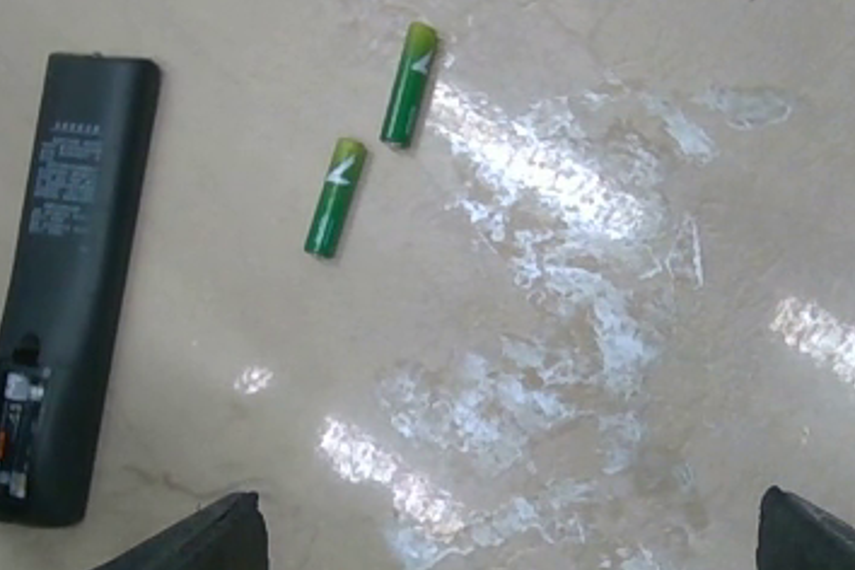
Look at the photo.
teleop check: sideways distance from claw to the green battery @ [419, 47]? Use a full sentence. Taken left-right from the claw, the green battery @ [419, 47] is located 0.034 m to the left.
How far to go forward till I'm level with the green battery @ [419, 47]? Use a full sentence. In the pointing direction, the distance still to close between the jaws and the green battery @ [419, 47] is 0.229 m.
